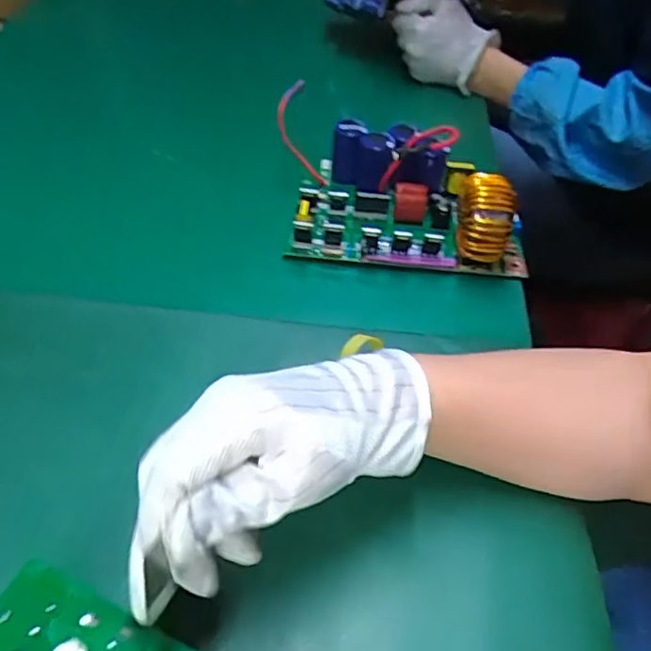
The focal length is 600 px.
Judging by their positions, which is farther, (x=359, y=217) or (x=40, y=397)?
(x=359, y=217)

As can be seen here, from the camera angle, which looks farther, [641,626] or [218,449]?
[641,626]

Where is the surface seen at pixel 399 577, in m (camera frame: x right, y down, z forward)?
(0.040, 0.135, 0.322)

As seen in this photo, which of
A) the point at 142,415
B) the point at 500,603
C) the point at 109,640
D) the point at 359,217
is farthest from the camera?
the point at 359,217

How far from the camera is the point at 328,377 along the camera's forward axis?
0.274m

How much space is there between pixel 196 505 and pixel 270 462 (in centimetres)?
3.4

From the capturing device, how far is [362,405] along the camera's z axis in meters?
0.272

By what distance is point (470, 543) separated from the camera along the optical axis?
0.332 meters

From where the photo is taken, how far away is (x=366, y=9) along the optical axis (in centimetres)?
68.7

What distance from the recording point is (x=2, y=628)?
214 mm

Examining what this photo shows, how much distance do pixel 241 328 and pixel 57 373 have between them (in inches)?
4.87

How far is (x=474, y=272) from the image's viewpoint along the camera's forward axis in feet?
1.560

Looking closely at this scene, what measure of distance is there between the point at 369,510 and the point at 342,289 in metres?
0.191

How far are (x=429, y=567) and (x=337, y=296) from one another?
0.701 ft

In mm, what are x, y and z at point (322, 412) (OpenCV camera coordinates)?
(-1, 37, 255)

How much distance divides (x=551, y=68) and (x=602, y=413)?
0.415m

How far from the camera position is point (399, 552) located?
327 millimetres

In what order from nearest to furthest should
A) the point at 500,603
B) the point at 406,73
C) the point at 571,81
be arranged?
the point at 500,603, the point at 571,81, the point at 406,73

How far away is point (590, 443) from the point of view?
0.344 metres

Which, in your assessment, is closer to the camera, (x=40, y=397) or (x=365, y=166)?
(x=40, y=397)

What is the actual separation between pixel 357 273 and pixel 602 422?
212mm

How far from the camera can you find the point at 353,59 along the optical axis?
739mm

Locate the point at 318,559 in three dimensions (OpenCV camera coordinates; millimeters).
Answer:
(-4, 125, 322)
